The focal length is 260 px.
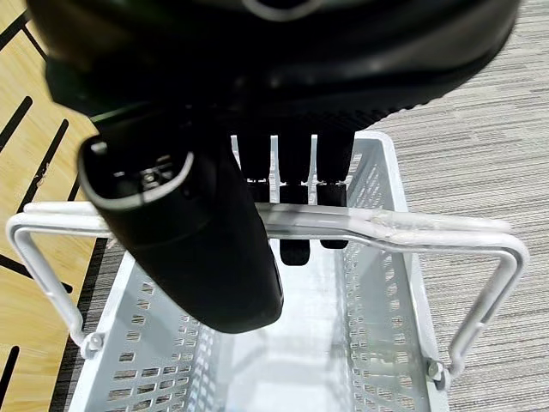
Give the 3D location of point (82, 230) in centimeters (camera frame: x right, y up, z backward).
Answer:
(-7.7, -0.7, -10.5)

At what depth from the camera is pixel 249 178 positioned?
0.374 feet

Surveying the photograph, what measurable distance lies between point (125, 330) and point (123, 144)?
237 mm

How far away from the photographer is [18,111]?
493mm

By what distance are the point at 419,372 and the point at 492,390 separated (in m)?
0.457

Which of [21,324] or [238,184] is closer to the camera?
[238,184]

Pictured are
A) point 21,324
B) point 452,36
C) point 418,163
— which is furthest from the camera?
point 418,163

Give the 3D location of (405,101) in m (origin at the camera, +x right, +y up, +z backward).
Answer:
(0.032, 0.027, -0.063)

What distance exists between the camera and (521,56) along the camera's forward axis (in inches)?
40.11

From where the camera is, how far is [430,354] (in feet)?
0.600

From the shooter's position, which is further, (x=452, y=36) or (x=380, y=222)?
(x=380, y=222)

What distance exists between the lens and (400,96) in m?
0.060

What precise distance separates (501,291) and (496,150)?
909 millimetres

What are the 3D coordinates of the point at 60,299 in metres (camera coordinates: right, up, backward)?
(-0.126, -0.050, -0.153)

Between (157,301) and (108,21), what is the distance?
281 millimetres

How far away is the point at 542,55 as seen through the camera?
3.295ft

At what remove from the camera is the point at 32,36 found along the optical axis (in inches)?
21.59

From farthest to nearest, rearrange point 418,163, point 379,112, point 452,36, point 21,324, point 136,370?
point 418,163 > point 21,324 > point 136,370 > point 379,112 > point 452,36

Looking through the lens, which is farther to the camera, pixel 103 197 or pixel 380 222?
pixel 380 222

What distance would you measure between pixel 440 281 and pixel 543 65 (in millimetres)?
1052

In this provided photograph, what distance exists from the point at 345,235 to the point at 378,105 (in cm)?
4.3

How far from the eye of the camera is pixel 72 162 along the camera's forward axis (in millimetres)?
617

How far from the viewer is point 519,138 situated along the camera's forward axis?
2.585 feet
